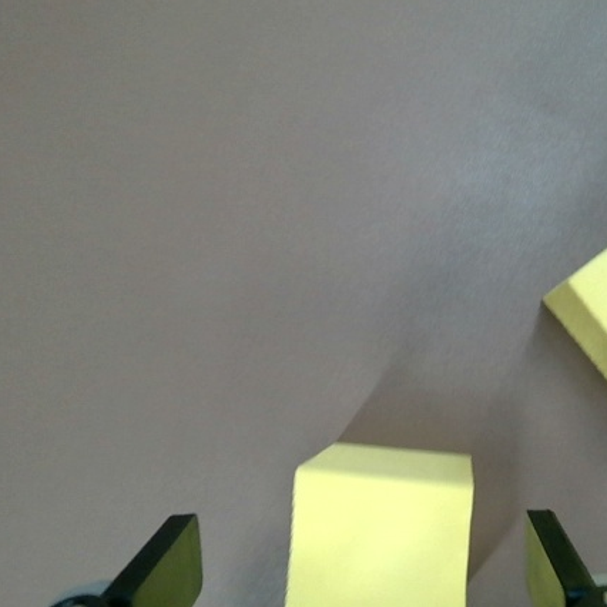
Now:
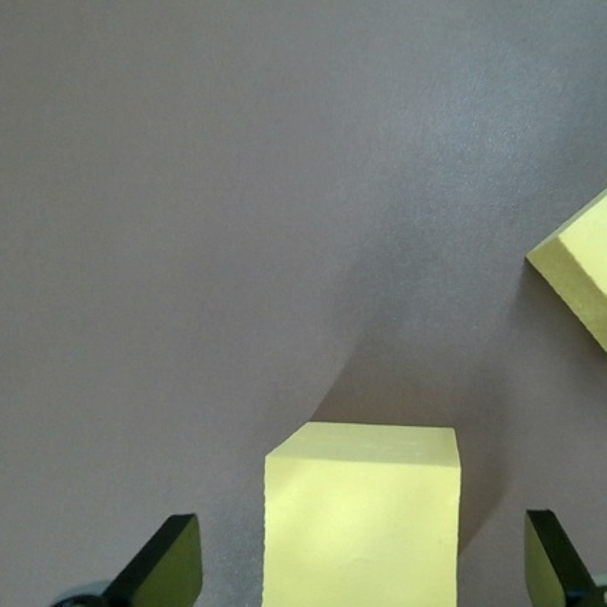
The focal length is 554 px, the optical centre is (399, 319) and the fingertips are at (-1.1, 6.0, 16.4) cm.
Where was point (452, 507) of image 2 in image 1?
[464, 524]
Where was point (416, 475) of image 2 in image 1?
[432, 492]
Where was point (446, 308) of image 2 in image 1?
[467, 344]
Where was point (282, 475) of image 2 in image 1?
[310, 488]
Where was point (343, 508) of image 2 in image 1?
[364, 521]
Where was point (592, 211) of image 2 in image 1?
[599, 260]
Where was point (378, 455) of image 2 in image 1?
[399, 472]
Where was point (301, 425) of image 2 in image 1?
[328, 445]
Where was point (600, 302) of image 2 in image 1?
out of view
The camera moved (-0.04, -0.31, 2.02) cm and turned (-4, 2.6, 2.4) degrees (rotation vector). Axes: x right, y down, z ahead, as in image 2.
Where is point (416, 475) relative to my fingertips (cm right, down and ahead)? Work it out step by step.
Same point in image 1: (432, 492)
Lens distortion: small
With the camera's turn undone = (432, 492) rotated by (4, -2.6, -2.4) degrees = (413, 449)
Parallax in y = 449 - 475 = -26 px
Pixels from centre = 449 - 319 = 130 px
Depth = (focal length * move down - pixels from centre * move ahead) / parallax = (554 * (-0.31) - 130 * 2.02) / (-26) = (-171.74 - 262.6) / (-26) = -434.34 / (-26) = 16.7 cm
Right of the camera = (x - centre x) * depth / focal length = (416 - 399) * 16.7 / 554 = 0.5 cm
Down from the camera = (y - centre y) * depth / focal length = (475 - 319) * 16.7 / 554 = 4.7 cm
Offset = (right, down, depth) - fingertips = (0.5, 4.7, 16.7) - (-1.1, 6.0, 16.4) = (1.6, -1.3, 0.3) cm
Is that point where the fingertips would close? maybe
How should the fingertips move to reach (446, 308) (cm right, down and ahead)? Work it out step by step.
Same point in image 1: (467, 344)
Lens distortion: small
With the camera's turn undone = (467, 344) rotated by (4, -2.6, -2.4) degrees = (442, 303)
Parallax in y = 303 - 308 = -5 px, too small to triangulate
Depth: about 22.9 cm
Right of the camera = (x - centre x) * depth / focal length = (446 - 399) * 22.9 / 554 = 1.9 cm
Down from the camera = (y - centre y) * depth / focal length = (308 - 319) * 22.9 / 554 = -0.5 cm
Offset = (right, down, depth) - fingertips = (1.9, -0.5, 22.9) - (-1.1, 6.0, 16.4) = (3.0, -6.5, 6.5) cm
Is that point where the fingertips would close? no
